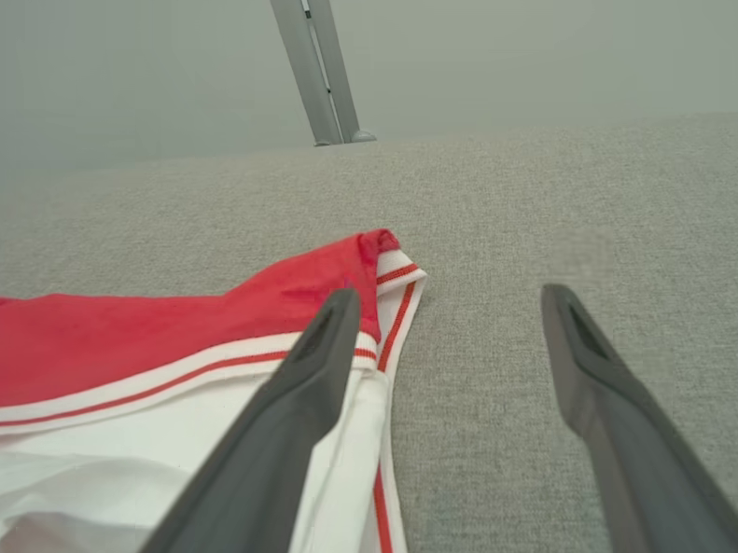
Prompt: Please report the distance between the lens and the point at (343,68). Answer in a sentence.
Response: The point at (343,68) has a depth from the camera of 65.7 centimeters.

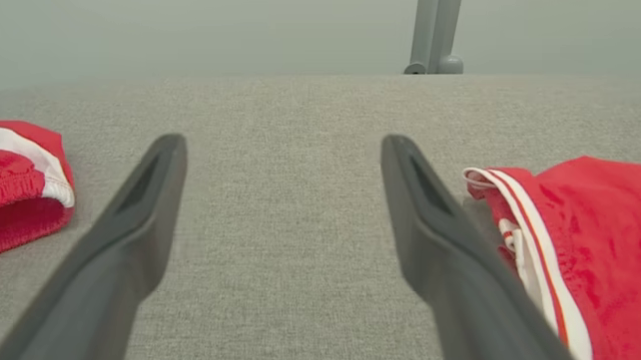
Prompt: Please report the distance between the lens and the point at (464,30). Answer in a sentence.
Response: The point at (464,30) has a depth from the camera of 78.7 centimeters.

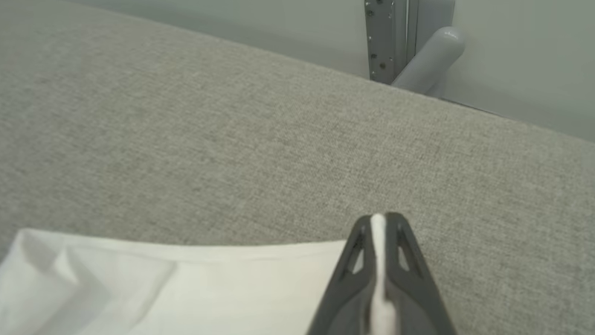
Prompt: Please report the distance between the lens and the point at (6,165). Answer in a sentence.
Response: The point at (6,165) has a depth from the camera of 17.4 centimeters.

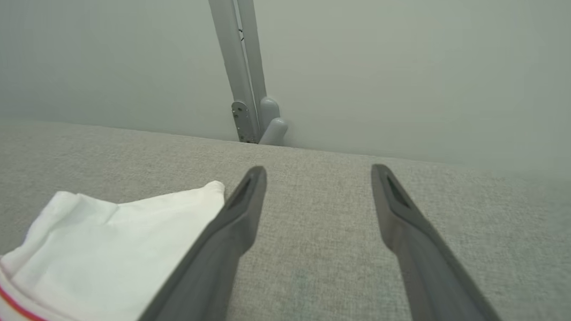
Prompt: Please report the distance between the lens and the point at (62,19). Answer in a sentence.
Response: The point at (62,19) has a depth from the camera of 52.8 centimeters.

